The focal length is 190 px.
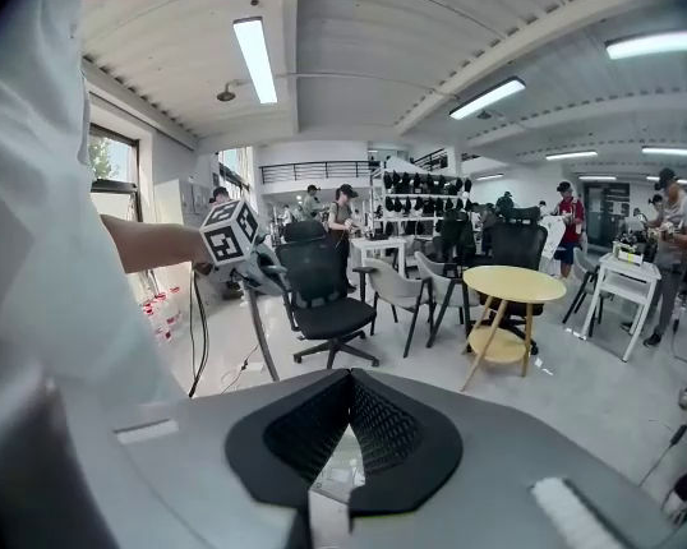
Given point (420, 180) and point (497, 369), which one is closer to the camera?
point (497, 369)

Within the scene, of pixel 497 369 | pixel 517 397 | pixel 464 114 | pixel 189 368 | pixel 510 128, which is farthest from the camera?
pixel 510 128

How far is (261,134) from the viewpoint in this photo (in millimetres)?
2798

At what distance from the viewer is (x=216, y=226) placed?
25.3cm

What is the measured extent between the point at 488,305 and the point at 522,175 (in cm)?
541.3

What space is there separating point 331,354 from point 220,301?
2401mm

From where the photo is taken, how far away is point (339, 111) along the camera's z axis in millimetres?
2584

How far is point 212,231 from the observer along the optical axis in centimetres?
25.6

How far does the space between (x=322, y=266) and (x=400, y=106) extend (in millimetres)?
2952

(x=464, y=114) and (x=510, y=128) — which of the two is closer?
(x=464, y=114)

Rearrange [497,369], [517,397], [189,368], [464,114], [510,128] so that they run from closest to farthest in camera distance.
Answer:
[517,397]
[497,369]
[189,368]
[464,114]
[510,128]

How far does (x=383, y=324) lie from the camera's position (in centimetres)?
191.9

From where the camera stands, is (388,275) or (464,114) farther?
(464,114)

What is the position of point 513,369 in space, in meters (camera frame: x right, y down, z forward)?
(1.241, 0.701, 1.037)

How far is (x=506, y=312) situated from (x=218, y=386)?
225.7 cm

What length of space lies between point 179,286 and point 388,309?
271.7 cm

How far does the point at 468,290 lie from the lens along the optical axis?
1.211 m

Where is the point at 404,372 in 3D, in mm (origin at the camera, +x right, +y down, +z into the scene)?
(435, 710, 1272)

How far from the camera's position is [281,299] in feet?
9.082

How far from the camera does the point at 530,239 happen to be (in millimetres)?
1247

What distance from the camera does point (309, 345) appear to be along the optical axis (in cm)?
168.9

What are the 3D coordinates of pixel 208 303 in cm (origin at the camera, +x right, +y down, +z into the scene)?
(-192.5, 40.5, 245.4)

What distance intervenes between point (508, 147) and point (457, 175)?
196.2cm
